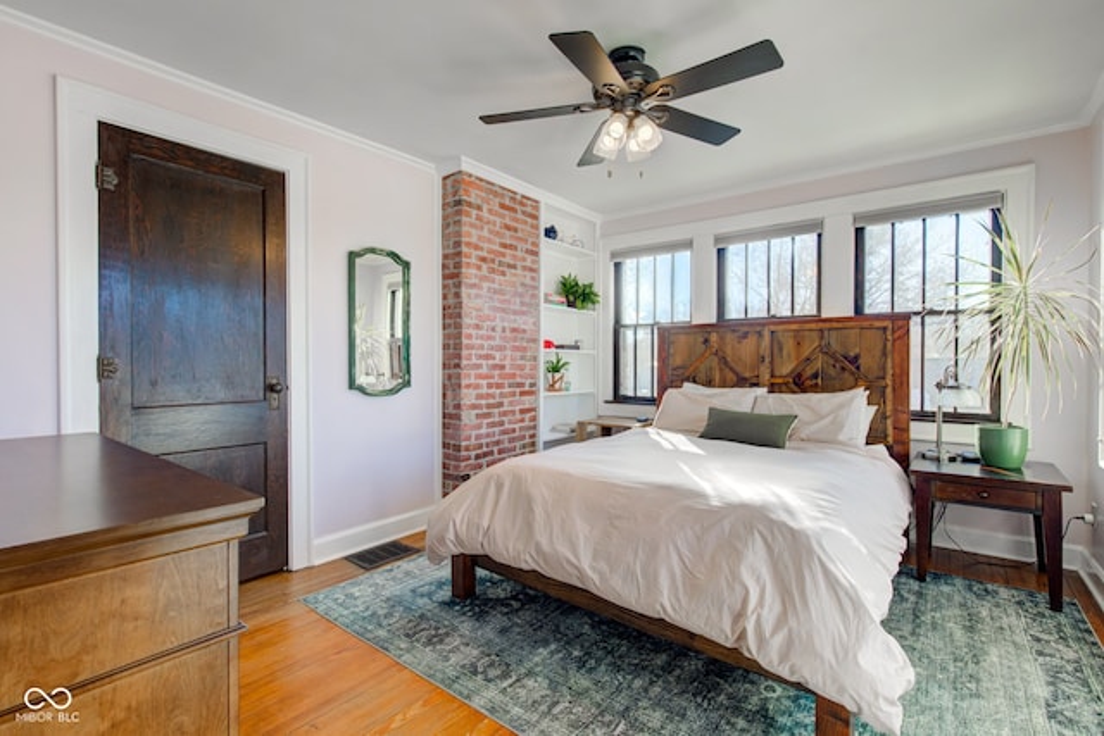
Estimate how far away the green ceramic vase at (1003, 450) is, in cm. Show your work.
Edges: (978, 447), (1028, 447)
Physical size ≈ 27.0 cm
Size in the image = 1028 - 978 = 50 px
Focal length ≈ 530 px
Distance = focal length × physical size / size in the image = 530 × 27.0 / 50 = 286.2 cm
